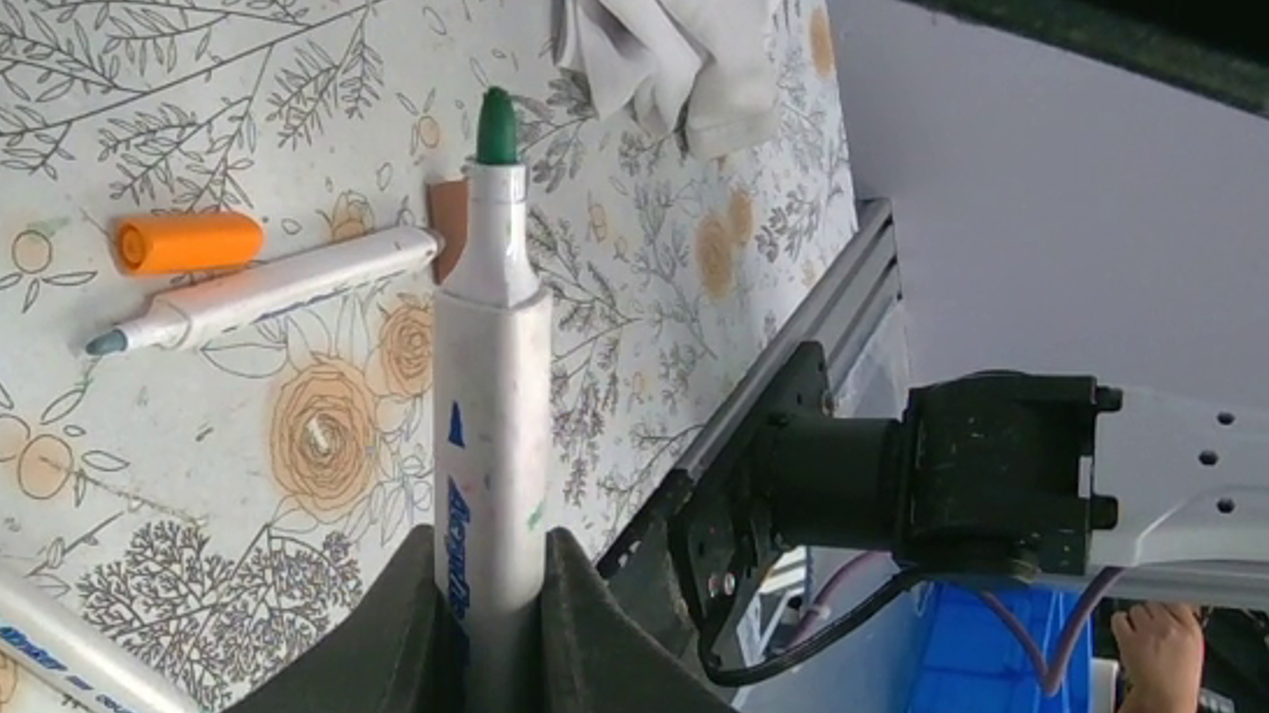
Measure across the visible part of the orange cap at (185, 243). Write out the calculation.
Physical size ≈ 3.1 cm
Opposite edges: (116, 247), (260, 239)
Apparent size = √((260 − 116)² + (247 − 239)²) = 144 px
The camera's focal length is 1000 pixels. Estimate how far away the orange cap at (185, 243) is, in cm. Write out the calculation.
Depth = focal length × physical size ÷ apparent size = 1000 × 3.1 ÷ 144 = 21.5 cm
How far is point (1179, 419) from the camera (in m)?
0.382
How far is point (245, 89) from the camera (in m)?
0.237
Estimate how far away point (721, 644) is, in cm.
44.2
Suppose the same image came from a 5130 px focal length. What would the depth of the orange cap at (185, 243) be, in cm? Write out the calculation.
Depth = focal length × physical size ÷ apparent size = 5130 × 3.1 ÷ 144 = 110.4 cm
